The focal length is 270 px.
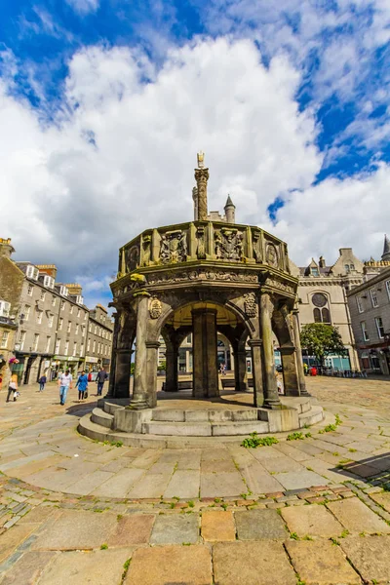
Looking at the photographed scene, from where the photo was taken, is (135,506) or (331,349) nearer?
(135,506)

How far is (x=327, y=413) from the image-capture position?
935 centimetres

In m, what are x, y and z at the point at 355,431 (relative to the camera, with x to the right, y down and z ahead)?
(4.27, 3.70, 7.17)

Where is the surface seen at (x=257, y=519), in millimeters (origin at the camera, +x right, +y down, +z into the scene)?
(771, 2778, 3305)

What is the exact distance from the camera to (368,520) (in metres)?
3.23

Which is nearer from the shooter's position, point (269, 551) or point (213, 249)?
point (269, 551)

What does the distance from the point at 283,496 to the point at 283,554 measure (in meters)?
1.19

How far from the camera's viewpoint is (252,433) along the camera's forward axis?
646 cm

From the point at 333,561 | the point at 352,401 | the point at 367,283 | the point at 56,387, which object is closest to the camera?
the point at 333,561

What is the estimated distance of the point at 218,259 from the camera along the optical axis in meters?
7.99

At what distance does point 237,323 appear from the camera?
526 inches

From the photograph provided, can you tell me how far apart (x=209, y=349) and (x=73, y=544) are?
23.3 ft

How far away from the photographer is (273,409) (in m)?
6.92

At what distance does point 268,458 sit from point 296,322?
641cm

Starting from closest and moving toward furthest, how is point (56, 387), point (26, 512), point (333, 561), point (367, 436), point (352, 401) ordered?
point (333, 561)
point (26, 512)
point (367, 436)
point (352, 401)
point (56, 387)

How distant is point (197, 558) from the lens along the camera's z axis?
270 cm

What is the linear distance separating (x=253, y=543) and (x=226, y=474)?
1.73 metres

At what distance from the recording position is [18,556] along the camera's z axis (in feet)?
9.16

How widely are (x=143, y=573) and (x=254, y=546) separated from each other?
1.16m

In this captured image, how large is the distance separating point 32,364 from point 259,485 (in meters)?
34.5

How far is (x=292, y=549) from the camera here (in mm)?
2779

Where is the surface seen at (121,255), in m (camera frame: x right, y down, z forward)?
(-2.77, -1.38, 10.15)

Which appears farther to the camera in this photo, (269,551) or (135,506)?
(135,506)
